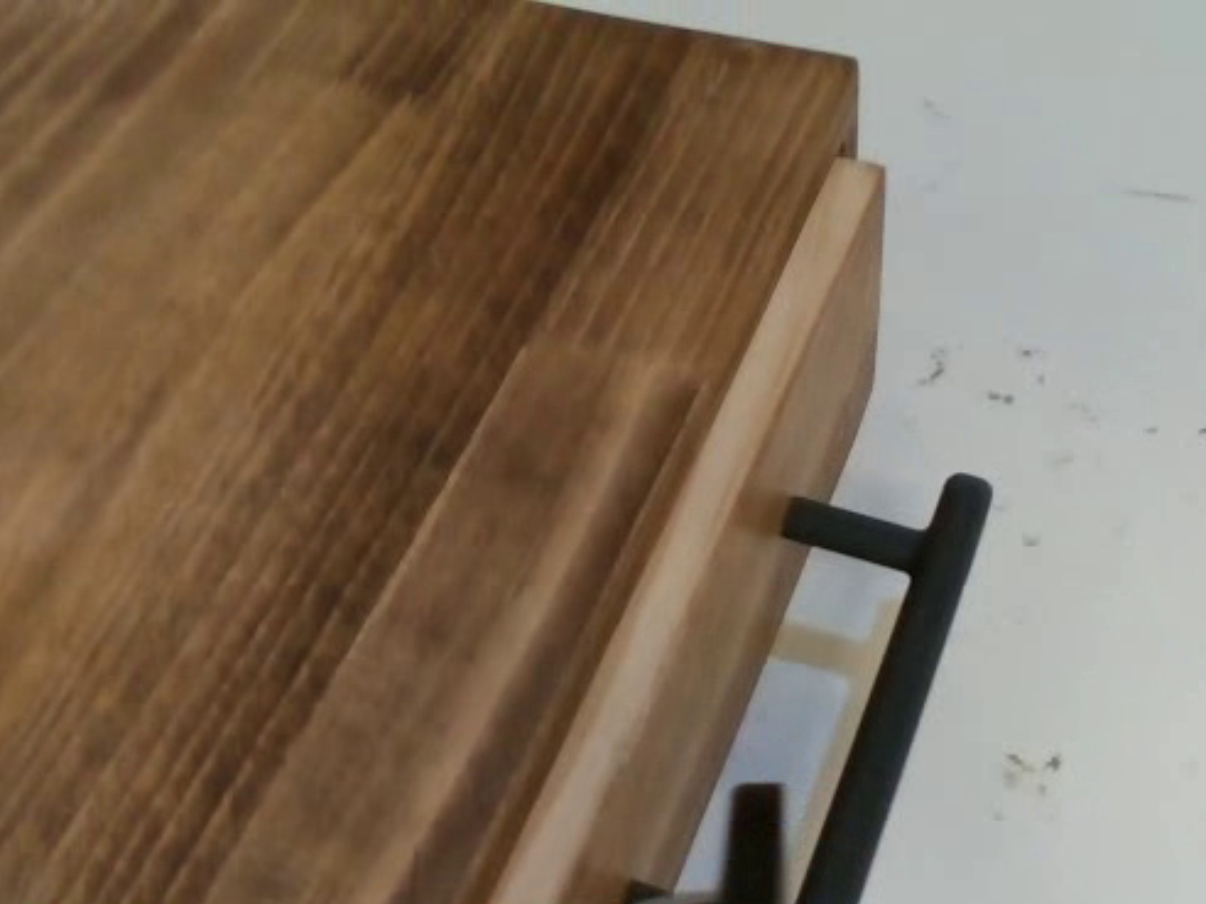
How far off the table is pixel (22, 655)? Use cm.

13.5

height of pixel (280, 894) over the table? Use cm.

13.6

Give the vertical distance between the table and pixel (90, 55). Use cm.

13.4

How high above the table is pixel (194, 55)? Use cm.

13.3

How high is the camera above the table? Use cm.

41.3

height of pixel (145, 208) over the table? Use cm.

13.3

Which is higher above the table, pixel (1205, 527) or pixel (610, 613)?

pixel (610, 613)

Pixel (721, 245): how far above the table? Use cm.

13.4

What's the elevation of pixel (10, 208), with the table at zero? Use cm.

13.4

